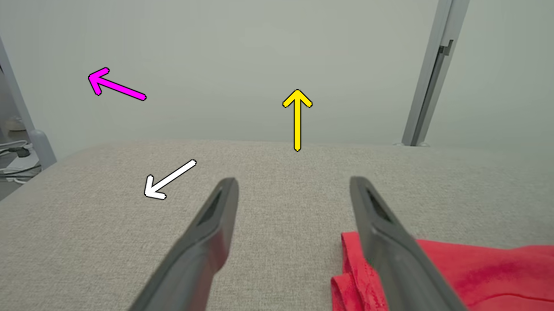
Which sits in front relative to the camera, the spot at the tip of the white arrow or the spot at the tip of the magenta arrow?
The spot at the tip of the white arrow.
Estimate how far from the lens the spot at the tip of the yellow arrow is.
688 millimeters.
